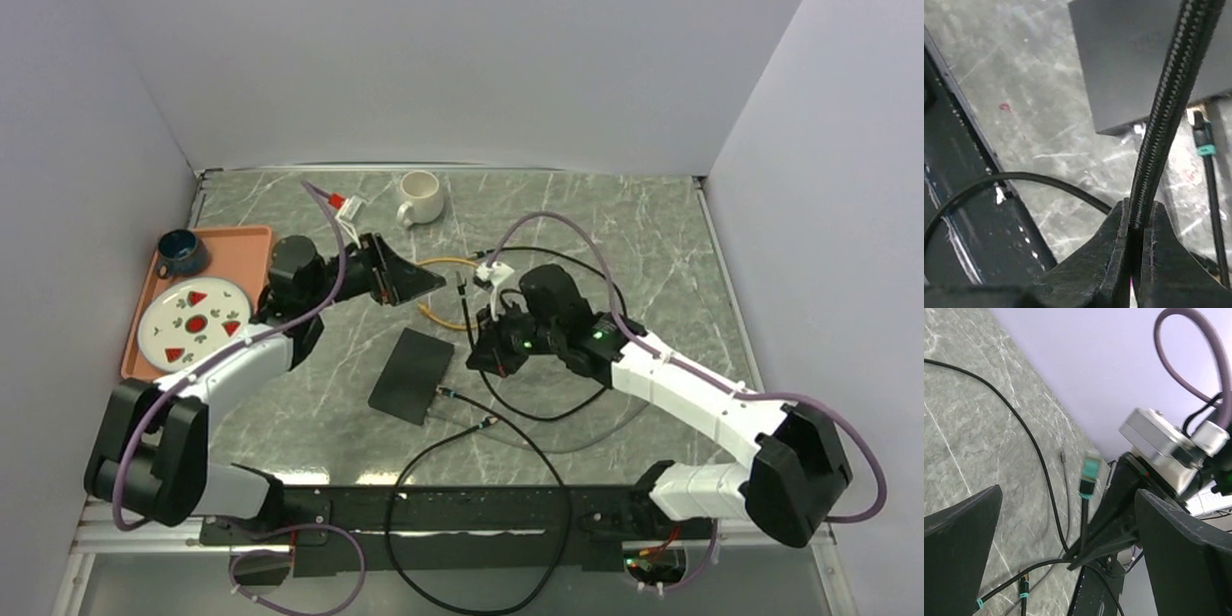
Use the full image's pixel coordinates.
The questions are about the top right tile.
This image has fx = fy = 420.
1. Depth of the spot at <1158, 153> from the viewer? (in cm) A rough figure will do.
9 cm
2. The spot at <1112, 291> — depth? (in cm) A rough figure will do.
7 cm
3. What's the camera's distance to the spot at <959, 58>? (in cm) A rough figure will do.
41 cm
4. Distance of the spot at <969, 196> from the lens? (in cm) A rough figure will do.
39 cm
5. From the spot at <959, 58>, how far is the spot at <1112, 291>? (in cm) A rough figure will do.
37 cm
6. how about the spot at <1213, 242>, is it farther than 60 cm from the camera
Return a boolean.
false
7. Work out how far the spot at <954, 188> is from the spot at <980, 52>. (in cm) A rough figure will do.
12 cm
